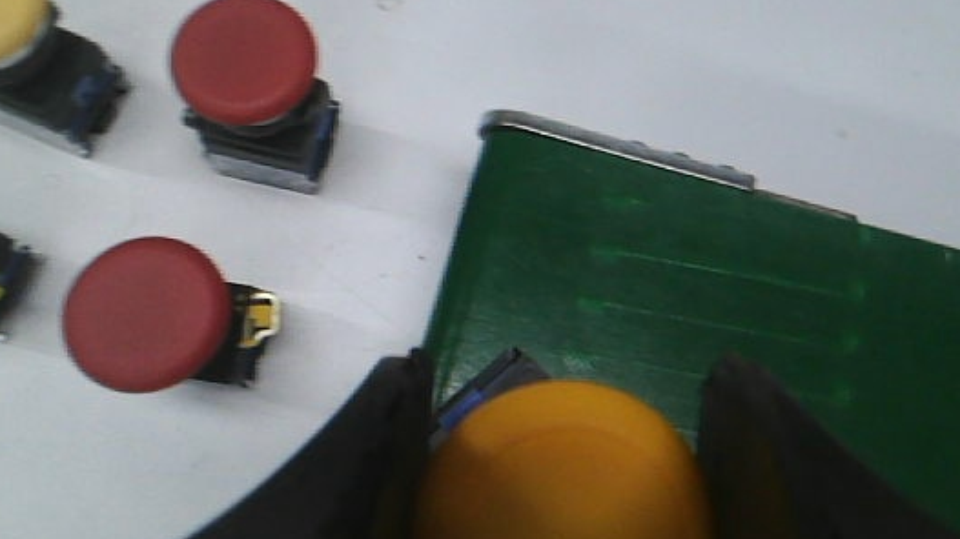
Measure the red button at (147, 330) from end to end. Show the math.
True span ≈ 3.7 cm
Endpoints: (147, 237), (147, 390)
Span in the image = 390 − 237 = 153 px
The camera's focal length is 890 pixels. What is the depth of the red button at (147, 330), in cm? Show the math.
Distance from the camera = focal length × true span / span in the image = 890 × 3.7 / 153 = 21.5 cm
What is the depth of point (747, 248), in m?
0.252
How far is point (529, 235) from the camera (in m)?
0.243
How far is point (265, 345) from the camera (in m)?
0.280
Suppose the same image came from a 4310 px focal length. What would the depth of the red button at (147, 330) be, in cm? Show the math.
Distance from the camera = focal length × true span / span in the image = 4310 × 3.7 / 153 = 104.2 cm
